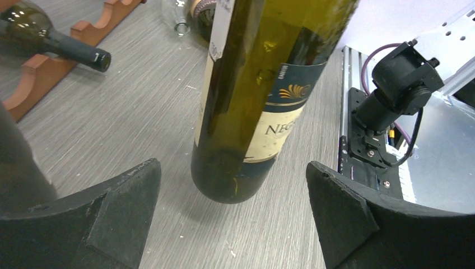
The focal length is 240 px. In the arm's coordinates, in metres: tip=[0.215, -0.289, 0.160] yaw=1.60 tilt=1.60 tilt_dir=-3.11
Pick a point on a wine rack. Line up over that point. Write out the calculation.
Wine rack: at (45, 70)
Spot straight below the gripper: (201, 241)
Offset right in the picture ≈ -0.216 m
Offset up in the picture ≈ 0.168 m
Picture right, in the arm's axes = (cos(yaw), sin(yaw)) = (cos(1.60), sin(1.60)) = (-0.029, 1.000)
Picture up, in the arm's axes = (-sin(yaw), cos(yaw)) = (-1.000, -0.029)
Move = offset right × picture right + offset up × picture up = -0.216 × (-0.029, 1.000) + 0.168 × (-1.000, -0.029) = (-0.162, -0.221) m
New position = tip + move = (0.215, -0.289) + (-0.162, -0.221) = (0.053, -0.510) m
Distance to move = √((-0.162)² + (-0.221)²) = 0.274 m
Lined up already (within 0.02 m)? 0.274 ≥ 0.02, so no
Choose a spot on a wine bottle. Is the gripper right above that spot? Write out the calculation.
Wine bottle: at (201, 10)
Spot straight below the gripper: (201, 241)
Offset right in the picture ≈ -0.048 m
Offset up in the picture ≈ 0.385 m
Picture right, in the arm's axes = (cos(yaw), sin(yaw)) = (cos(1.60), sin(1.60)) = (-0.029, 1.000)
Picture up, in the arm's axes = (-sin(yaw), cos(yaw)) = (-1.000, -0.029)
Move = offset right × picture right + offset up × picture up = -0.048 × (-0.029, 1.000) + 0.385 × (-1.000, -0.029) = (-0.384, -0.059) m
New position = tip + move = (0.215, -0.289) + (-0.384, -0.059) = (-0.169, -0.348) m
Distance to move = √((-0.384)² + (-0.059)²) = 0.389 m
Lined up (within 0.02 m)? 0.389 ≥ 0.02, so no
